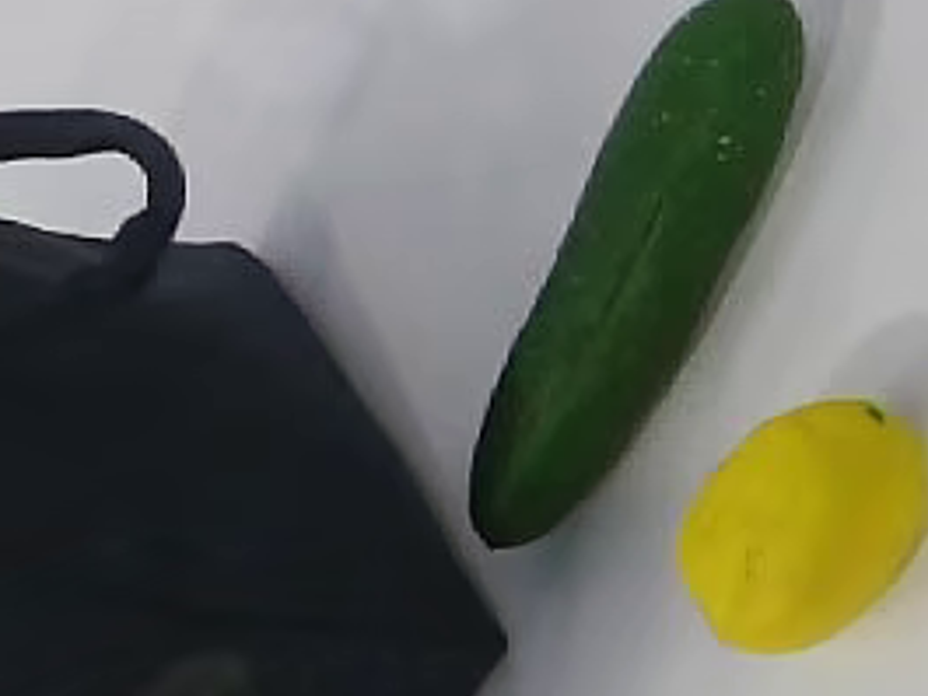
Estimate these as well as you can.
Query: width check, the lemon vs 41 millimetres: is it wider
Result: Yes.
